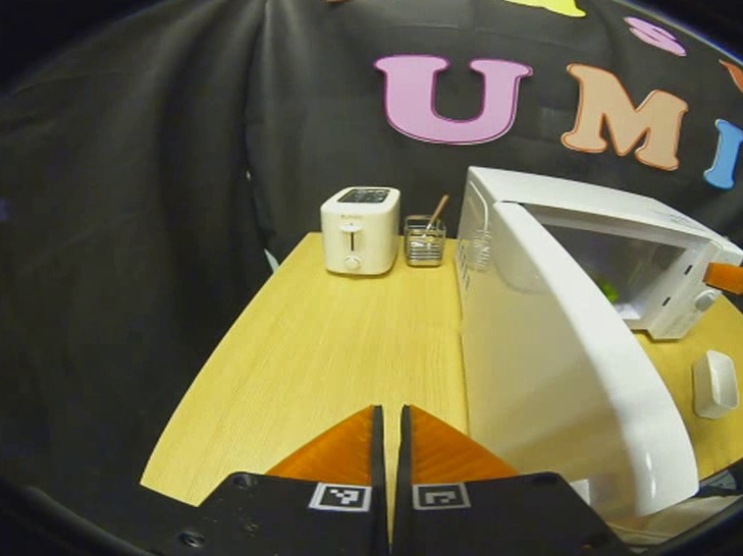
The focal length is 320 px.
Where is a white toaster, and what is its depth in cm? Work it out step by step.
Pixel: (359, 212)
Edge pixels: (322, 230), (397, 230)
Span in pixels = 397 - 322 = 75 px
Actual span ~ 13.2 cm
Depth = focal length * actual span / span in pixels = 320 * 13.2 / 75 = 56.3 cm
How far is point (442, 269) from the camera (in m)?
0.638
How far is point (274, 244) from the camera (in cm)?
76.7
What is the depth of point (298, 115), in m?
0.598
